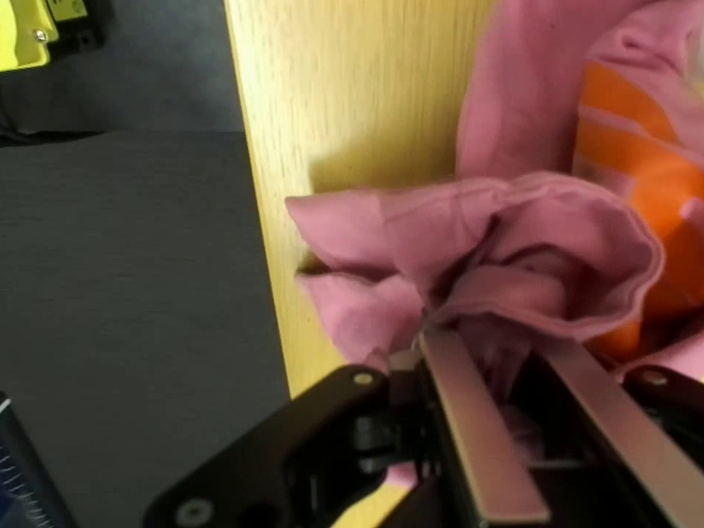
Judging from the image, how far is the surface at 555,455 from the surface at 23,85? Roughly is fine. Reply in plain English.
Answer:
Between the surface at 555,455 and the surface at 23,85, the distance is 0.5 m.
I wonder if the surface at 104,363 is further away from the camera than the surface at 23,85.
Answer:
Yes.
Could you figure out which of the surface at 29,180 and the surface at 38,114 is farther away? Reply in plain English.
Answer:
Between the surface at 38,114 and the surface at 29,180, the one that lies farther from the camera is the surface at 29,180.
